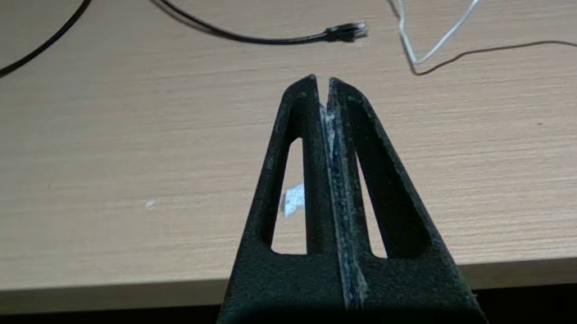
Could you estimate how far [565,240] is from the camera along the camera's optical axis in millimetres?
352

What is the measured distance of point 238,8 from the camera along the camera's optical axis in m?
0.53

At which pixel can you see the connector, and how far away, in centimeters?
(347, 33), 48.6 centimeters

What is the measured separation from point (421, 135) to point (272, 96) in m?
0.12

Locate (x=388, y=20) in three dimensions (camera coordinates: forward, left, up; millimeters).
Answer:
(503, -95, 137)

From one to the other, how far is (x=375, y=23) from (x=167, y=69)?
201 mm

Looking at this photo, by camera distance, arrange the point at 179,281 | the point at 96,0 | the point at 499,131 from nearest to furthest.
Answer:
the point at 179,281 < the point at 499,131 < the point at 96,0

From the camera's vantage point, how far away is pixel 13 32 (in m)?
0.53

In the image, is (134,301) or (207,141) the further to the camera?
(207,141)

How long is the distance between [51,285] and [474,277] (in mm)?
278

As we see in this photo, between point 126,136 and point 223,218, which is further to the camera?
point 126,136

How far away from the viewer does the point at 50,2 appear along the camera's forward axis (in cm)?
56.1

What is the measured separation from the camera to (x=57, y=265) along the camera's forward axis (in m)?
0.36

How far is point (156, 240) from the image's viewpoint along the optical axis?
14.59 inches

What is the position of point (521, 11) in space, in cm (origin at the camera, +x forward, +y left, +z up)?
(49.9, -22.2, 14.3)

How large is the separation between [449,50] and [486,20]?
0.194ft

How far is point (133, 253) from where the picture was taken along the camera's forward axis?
0.37m

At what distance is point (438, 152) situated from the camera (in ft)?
1.31
